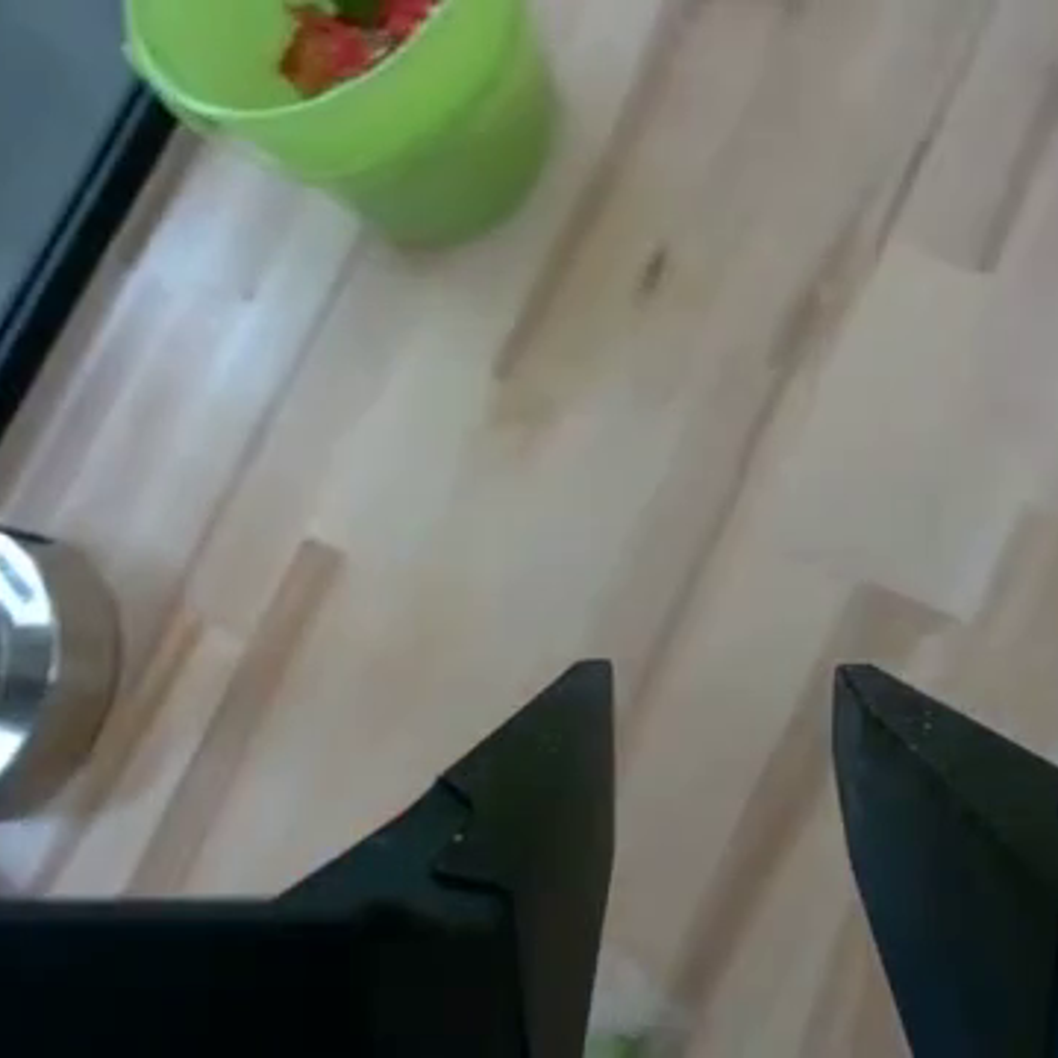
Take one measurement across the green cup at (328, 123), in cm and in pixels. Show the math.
Real size ≈ 14.2 cm
Endpoints: (189, 123), (551, 123)
Apparent size = 551 − 189 = 362 px
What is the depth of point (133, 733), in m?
0.411
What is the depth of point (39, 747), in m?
0.394
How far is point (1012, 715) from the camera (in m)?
0.327
